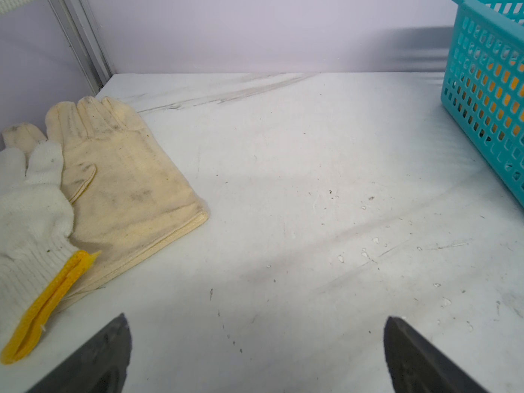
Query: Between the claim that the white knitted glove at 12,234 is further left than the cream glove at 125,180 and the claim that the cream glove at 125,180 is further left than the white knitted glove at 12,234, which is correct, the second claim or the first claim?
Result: The first claim.
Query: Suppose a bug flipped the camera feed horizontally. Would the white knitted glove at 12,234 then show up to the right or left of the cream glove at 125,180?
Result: Right.
